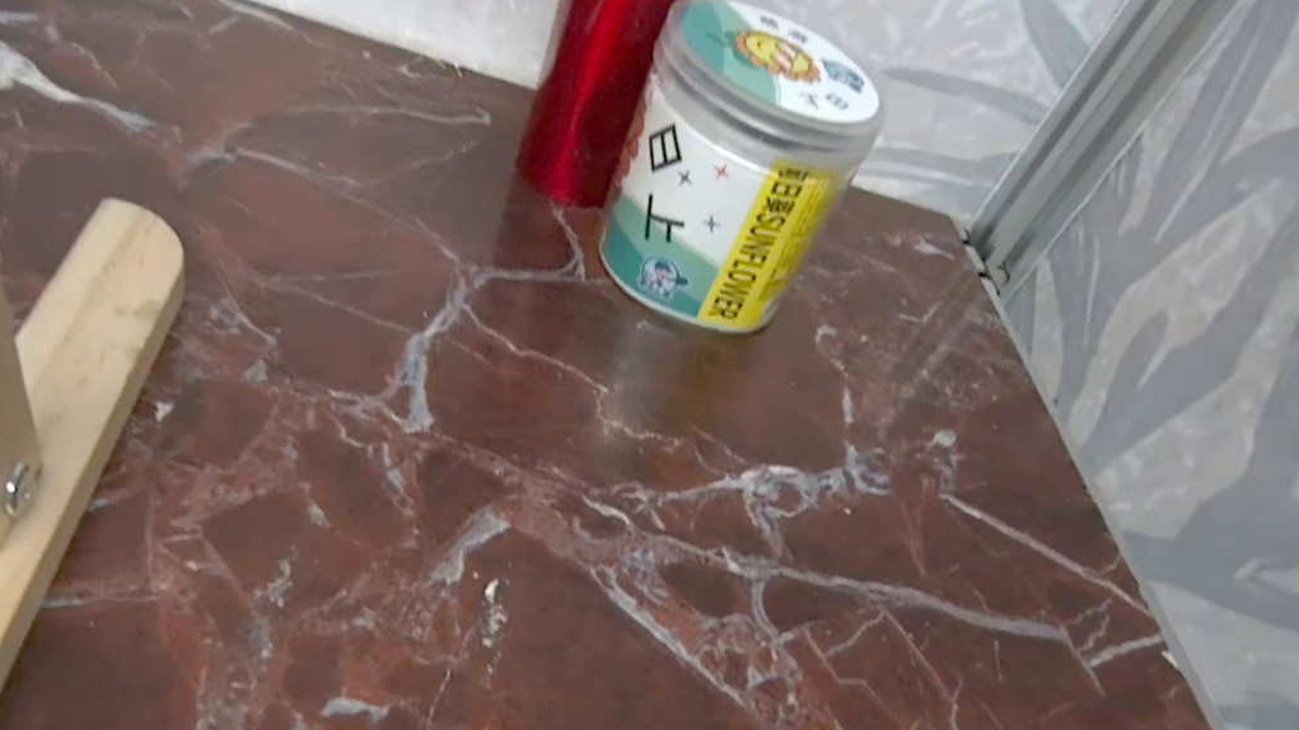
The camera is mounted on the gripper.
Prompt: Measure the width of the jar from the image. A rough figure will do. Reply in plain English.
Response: Edge to edge, the jar spans 0.08 meters.

